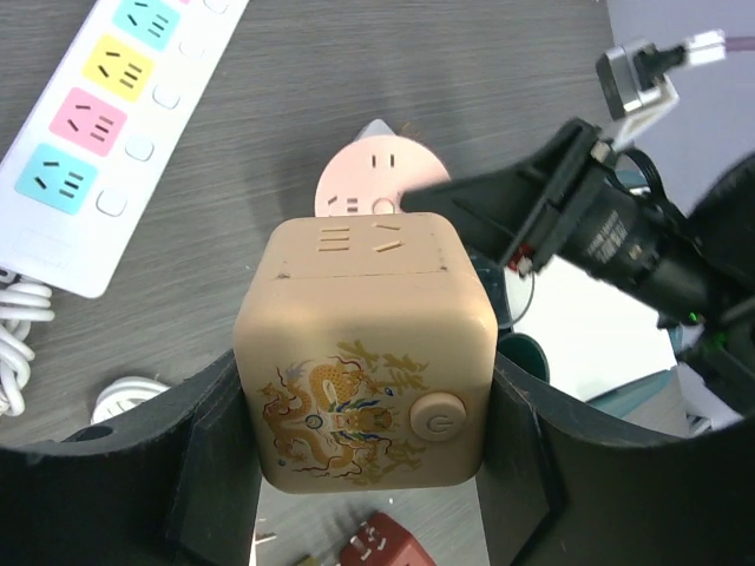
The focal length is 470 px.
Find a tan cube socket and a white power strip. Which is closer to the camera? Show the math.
Tan cube socket: pixel (366, 317), depth ≈ 9.2 cm
White power strip: pixel (85, 162), depth ≈ 29.0 cm
Comparison: 9.2 < 29.0
Closer to the camera: tan cube socket
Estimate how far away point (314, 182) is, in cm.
40.1
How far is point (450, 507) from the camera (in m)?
0.47
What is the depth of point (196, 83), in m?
0.33
